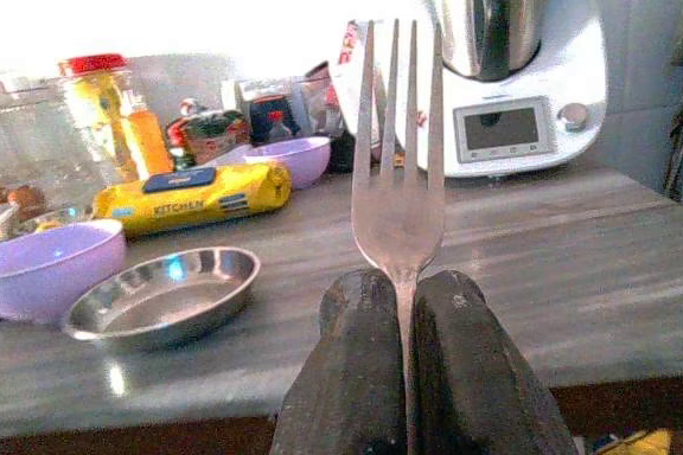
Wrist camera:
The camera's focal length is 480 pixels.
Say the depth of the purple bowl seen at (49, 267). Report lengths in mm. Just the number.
393

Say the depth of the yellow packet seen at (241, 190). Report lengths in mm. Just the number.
597

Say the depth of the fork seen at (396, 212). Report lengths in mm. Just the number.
120

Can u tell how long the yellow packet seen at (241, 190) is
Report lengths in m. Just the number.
0.252

